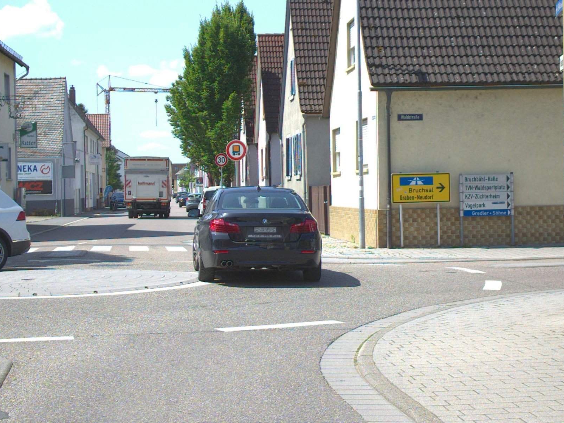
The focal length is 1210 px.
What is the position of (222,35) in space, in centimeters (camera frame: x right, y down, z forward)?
(-268, -790, 5445)

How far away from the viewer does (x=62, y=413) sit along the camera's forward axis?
26.3 ft

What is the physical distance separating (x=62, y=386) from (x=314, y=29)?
36076 mm

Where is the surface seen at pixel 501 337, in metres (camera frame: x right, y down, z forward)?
(2.13, 1.22, 11.77)

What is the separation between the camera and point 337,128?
138 feet

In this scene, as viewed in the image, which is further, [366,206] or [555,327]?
[366,206]

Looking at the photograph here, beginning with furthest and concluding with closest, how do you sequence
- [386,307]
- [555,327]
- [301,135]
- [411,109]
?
[301,135], [411,109], [386,307], [555,327]

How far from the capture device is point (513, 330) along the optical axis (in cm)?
1236

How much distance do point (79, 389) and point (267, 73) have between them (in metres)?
51.0

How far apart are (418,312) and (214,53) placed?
138 feet

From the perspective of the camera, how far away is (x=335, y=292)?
16.9m

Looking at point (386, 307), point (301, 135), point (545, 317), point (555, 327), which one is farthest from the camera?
point (301, 135)

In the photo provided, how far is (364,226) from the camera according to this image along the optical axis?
31.9 meters

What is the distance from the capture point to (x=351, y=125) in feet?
111

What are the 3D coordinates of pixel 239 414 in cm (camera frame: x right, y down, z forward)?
(-29, 135, 808)

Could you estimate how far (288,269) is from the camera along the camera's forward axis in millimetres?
17402

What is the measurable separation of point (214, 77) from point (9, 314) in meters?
41.3

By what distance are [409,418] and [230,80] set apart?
46993 mm

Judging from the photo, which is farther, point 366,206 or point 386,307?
point 366,206

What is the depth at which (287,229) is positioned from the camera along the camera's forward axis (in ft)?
57.1

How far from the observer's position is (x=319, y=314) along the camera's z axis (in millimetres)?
14307

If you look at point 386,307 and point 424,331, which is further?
point 386,307

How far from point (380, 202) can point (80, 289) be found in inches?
551
